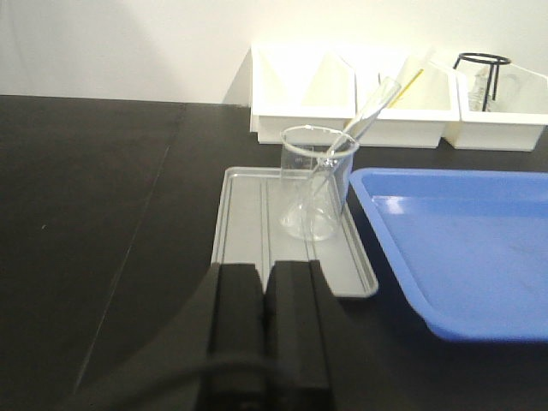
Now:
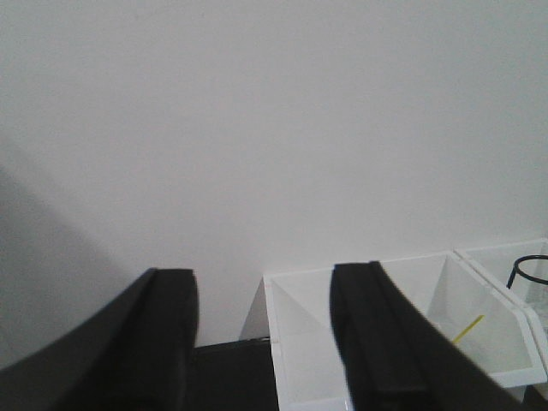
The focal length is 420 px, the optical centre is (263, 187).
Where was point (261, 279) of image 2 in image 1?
[249, 48]
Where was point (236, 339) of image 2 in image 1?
[220, 102]
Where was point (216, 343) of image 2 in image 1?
[202, 103]
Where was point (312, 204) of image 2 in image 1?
out of view
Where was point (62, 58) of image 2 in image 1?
out of view
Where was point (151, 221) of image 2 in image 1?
out of view
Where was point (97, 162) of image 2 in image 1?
out of view
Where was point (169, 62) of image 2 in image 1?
out of view
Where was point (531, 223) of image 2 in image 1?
[483, 40]
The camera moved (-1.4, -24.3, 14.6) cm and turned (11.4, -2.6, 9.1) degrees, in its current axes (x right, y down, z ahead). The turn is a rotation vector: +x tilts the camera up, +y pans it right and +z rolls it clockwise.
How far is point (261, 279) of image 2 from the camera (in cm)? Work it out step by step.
Match in image 1: (249, 48)
Lens distortion: small
Corrected for the turn = (249, 48) rotated by (-11.4, 2.6, -9.1) degrees = (254, 138)
Disparity in y = 138 - 279 = -141 px
Pixels from centre = 138 - 187 = -49 px
Depth = (focal length * move down - pixels from centre * move ahead) / disparity = (420 * (-24.3) - (-49) * 14.6) / (-141) = (-10206 - (-715.4)) / (-141) = -9490.6 / (-141) = 67.3 cm
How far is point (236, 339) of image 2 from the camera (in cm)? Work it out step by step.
Match in image 1: (220, 102)
Lens distortion: small
Corrected for the turn = (220, 102) rotated by (-11.4, 2.6, -9.1) degrees = (234, 193)
Disparity in y = 193 - 339 = -146 px
Pixels from centre = 193 - 187 = 6 px
Depth = (focal length * move down - pixels from centre * move ahead) / disparity = (420 * (-24.3) - 6 * 14.6) / (-146) = (-10206 - 87.6) / (-146) = -10293.6 / (-146) = 70.5 cm
